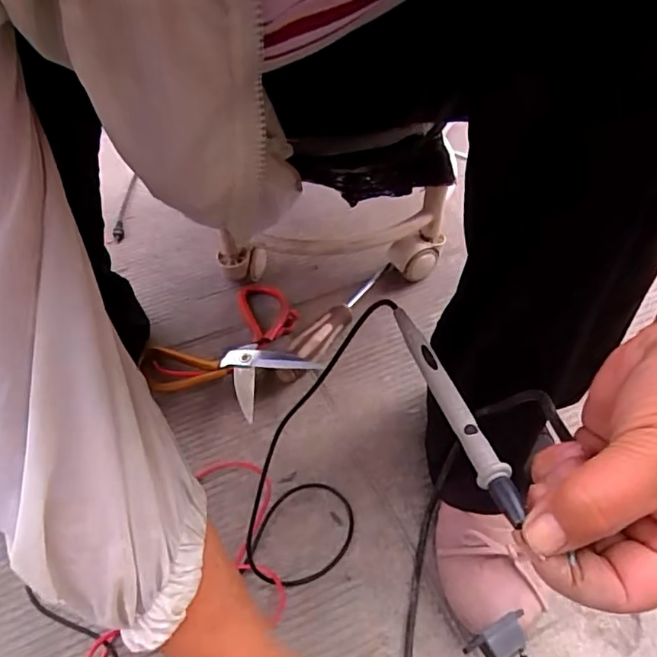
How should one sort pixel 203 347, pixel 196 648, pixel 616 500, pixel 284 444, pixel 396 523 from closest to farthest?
pixel 616 500 < pixel 196 648 < pixel 396 523 < pixel 284 444 < pixel 203 347

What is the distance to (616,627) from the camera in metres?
0.432

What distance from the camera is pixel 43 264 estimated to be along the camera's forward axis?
8.94 inches

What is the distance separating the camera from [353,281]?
26.82 inches

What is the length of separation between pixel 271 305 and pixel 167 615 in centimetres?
41.8

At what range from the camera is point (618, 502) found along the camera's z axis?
0.194 meters

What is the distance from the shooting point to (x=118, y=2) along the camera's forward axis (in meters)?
0.192

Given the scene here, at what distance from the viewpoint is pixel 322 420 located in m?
0.552

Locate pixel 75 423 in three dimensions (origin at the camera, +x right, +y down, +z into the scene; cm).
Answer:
(-10.5, 3.9, 23.4)

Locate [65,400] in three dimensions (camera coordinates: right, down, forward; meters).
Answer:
(-0.107, 0.029, 0.231)

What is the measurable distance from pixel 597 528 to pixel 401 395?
37.9 centimetres

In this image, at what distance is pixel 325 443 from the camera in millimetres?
536

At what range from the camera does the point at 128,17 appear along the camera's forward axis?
19.7 centimetres

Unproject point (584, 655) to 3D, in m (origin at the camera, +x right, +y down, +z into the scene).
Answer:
(0.189, 0.242, 0.418)

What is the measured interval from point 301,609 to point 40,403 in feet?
0.974

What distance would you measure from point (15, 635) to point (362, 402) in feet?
1.132

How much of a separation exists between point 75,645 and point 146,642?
0.705ft

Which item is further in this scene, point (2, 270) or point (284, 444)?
point (284, 444)

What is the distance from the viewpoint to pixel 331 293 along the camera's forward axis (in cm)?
67.3

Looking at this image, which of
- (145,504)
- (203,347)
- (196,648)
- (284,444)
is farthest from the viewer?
(203,347)

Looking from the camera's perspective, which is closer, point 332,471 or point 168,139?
point 168,139

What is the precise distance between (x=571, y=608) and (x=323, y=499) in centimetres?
21.4

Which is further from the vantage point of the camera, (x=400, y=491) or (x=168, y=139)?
(x=400, y=491)
